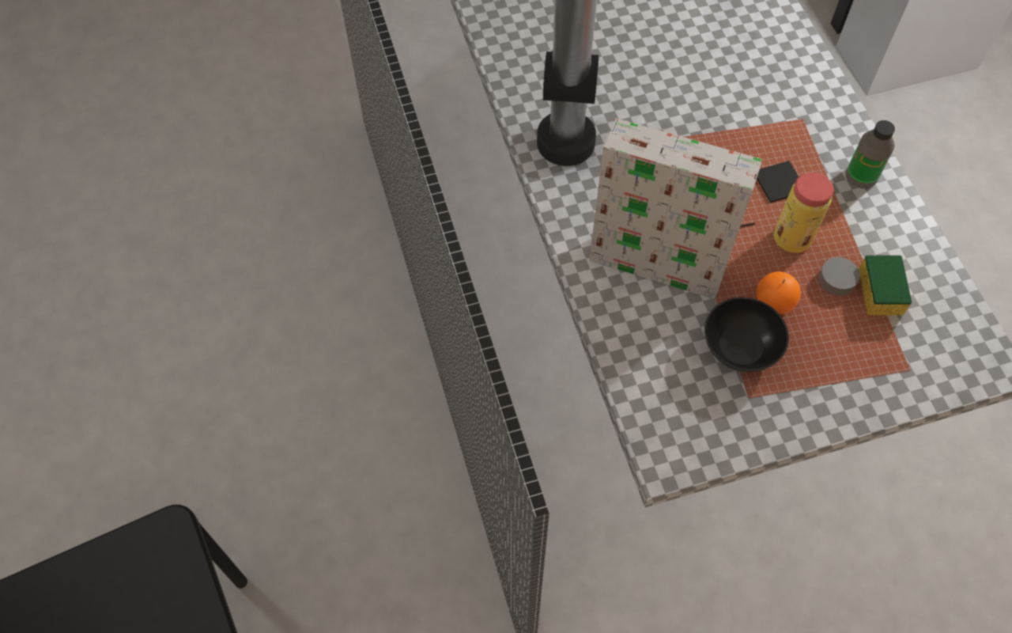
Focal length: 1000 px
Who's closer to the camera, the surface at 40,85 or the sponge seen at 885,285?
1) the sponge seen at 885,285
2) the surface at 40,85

1)

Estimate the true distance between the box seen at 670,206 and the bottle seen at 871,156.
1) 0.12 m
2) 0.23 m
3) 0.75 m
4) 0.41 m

4)

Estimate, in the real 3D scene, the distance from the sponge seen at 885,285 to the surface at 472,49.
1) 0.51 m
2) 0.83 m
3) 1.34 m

2)

